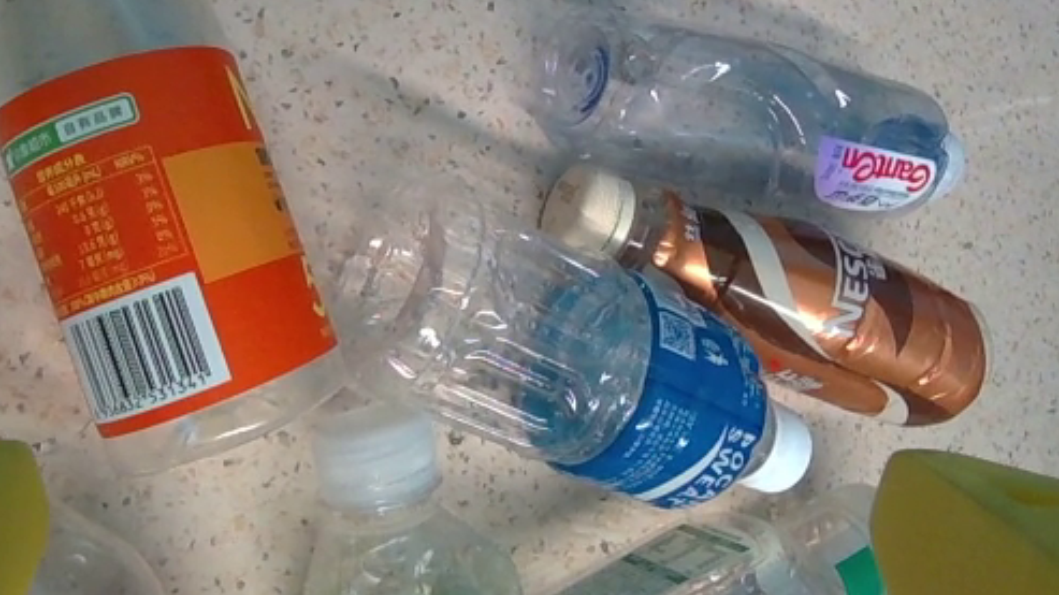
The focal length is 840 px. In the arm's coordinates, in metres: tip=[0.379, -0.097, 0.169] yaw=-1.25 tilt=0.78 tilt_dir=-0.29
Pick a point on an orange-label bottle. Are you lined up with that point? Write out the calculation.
Orange-label bottle: at (151, 202)
Spot straight below the gripper: (241, 399)
Error right in the image ≈ -0.019 m
Error up in the image ≈ 0.040 m
Image right, in the arm's axes = (cos(yaw), sin(yaw)) = (cos(-1.25), sin(-1.25)) = (0.315, -0.949)
Image up, in the arm's axes = (-sin(yaw), cos(yaw)) = (0.949, 0.315)
Move = error right × image right + error up × image up = -0.019 × (0.315, -0.949) + 0.040 × (0.949, 0.315) = (0.032, 0.031) m
New position = tip + move = (0.379, -0.097) + (0.032, 0.031) = (0.411, -0.066) m
Length of the move = √(0.032² + 0.031²) = 0.045 m
Lined up (within 0.02 m)? 0.045 ≥ 0.02, so no
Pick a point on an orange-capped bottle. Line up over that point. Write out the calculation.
Orange-capped bottle: at (198, 334)
Spot straight below the gripper: (241, 399)
Error right in the image ≈ -0.009 m
Error up in the image ≈ 0.014 m
Image right, in the arm's axes = (cos(yaw), sin(yaw)) = (cos(-1.25), sin(-1.25)) = (0.315, -0.949)
Image up, in the arm's axes = (-sin(yaw), cos(yaw)) = (0.949, 0.315)
Move = error right × image right + error up × image up = -0.009 × (0.315, -0.949) + 0.014 × (0.949, 0.315) = (0.010, 0.013) m
New position = tip + move = (0.379, -0.097) + (0.010, 0.013) = (0.389, -0.084) m
Length of the move = √(0.010² + 0.013²) = 0.016 m
Lined up to begin with (within 0.02 m)? 0.016 < 0.02, so yes
